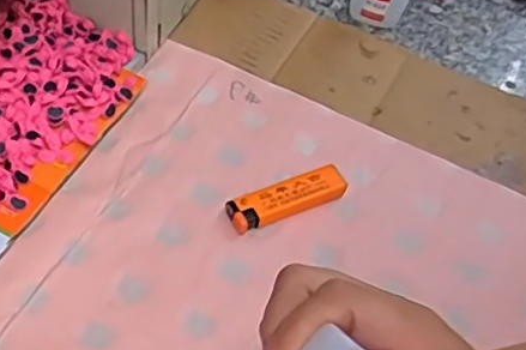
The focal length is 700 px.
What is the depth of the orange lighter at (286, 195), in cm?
46.4
